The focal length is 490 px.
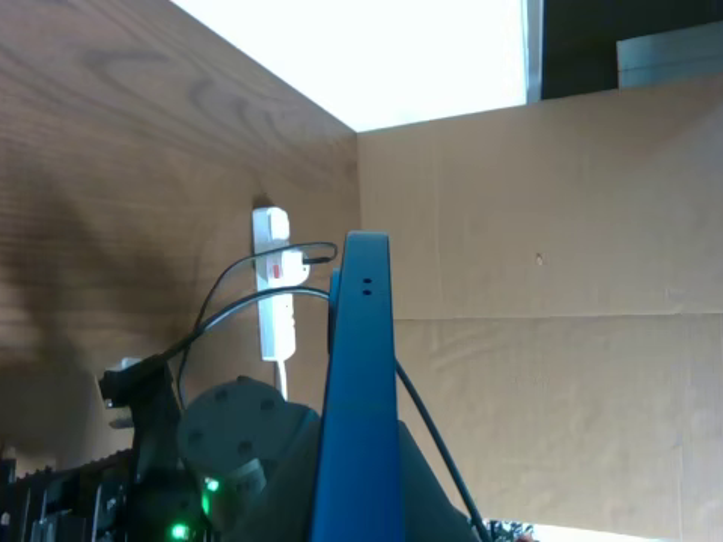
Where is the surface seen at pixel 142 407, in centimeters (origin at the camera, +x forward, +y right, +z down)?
(30.8, -13.9, 8.6)

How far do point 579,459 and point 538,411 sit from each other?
0.109 m

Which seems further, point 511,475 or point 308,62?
point 511,475

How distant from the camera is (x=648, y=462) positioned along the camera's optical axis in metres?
0.857

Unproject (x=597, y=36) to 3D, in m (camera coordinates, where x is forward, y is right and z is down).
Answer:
(0.849, 0.412, -0.409)

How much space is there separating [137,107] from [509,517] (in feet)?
3.111

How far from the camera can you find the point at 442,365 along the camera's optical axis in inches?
39.41

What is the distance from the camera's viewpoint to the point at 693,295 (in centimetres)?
82.8

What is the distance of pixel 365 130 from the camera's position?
105.8 cm

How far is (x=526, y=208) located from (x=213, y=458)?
83.0 cm

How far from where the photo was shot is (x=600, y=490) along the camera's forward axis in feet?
2.912

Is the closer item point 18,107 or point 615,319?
point 18,107

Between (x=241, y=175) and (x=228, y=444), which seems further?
(x=241, y=175)

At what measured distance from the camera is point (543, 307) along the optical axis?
3.025 ft

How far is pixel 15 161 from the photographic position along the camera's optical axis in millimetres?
355

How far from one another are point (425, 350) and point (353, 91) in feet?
1.722

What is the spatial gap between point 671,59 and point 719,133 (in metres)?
0.155

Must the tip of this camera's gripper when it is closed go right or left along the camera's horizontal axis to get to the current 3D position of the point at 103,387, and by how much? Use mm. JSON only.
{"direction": "left", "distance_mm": 165}

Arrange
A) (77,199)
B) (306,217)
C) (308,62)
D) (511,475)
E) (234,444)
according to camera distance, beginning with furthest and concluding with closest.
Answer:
(511,475), (306,217), (308,62), (77,199), (234,444)

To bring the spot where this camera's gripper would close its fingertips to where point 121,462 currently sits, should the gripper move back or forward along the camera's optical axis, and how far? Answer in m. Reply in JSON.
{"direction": "forward", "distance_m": 0.197}

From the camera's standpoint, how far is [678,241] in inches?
32.87

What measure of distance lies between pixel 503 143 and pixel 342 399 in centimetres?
95.3

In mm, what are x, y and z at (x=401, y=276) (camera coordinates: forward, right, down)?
(1031, 83, 11)

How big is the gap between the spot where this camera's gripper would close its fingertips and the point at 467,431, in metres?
0.957

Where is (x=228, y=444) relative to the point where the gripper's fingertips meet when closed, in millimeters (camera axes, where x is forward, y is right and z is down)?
(135, -62, 48)

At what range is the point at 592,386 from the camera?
891 millimetres

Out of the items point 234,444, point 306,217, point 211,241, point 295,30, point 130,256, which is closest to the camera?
point 234,444
